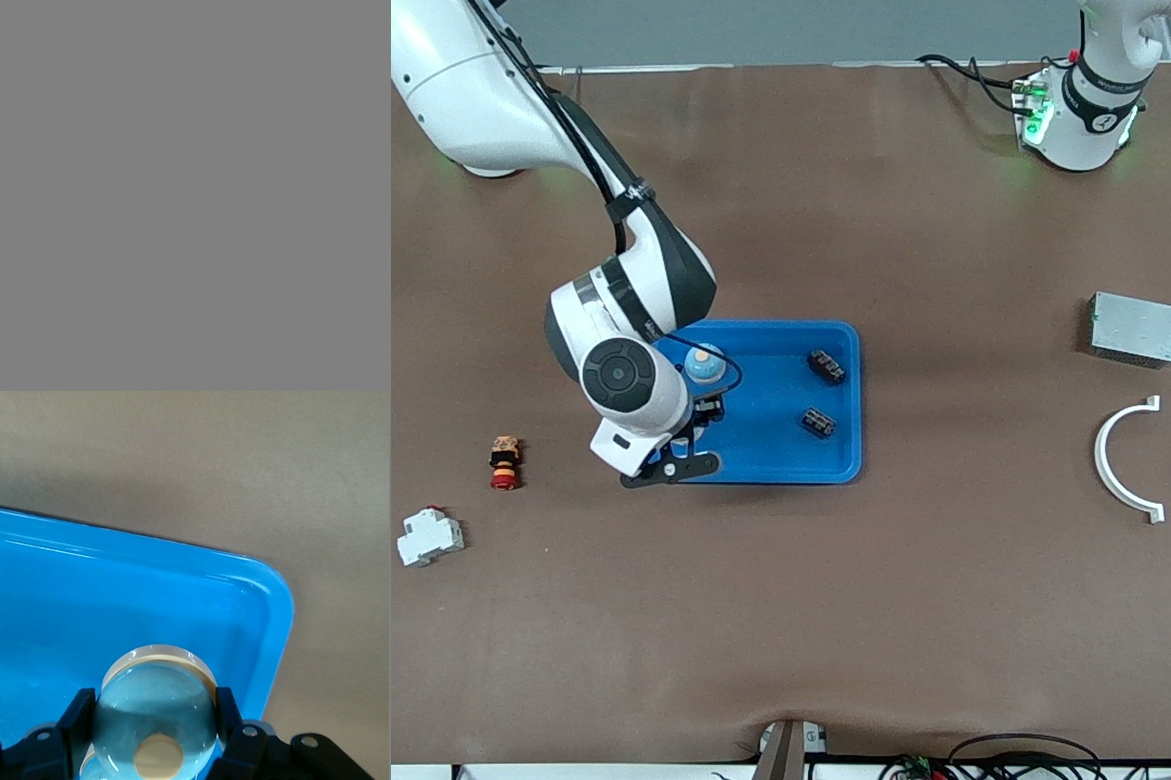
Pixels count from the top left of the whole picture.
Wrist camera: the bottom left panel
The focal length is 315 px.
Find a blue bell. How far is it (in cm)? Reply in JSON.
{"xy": [155, 716], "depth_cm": 12.4}
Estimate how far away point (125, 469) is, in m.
0.20
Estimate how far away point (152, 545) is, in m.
0.18
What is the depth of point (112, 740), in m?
0.13
